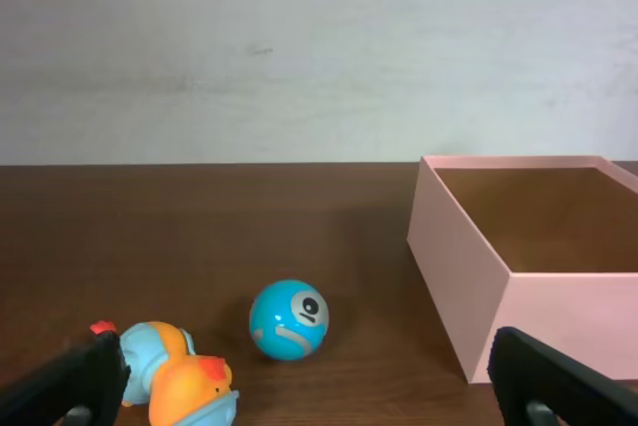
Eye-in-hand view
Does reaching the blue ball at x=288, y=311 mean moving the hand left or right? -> left
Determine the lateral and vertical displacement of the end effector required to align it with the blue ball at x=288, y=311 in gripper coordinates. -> left: 15 mm and down: 102 mm
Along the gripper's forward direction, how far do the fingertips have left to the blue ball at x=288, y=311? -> roughly 134 mm
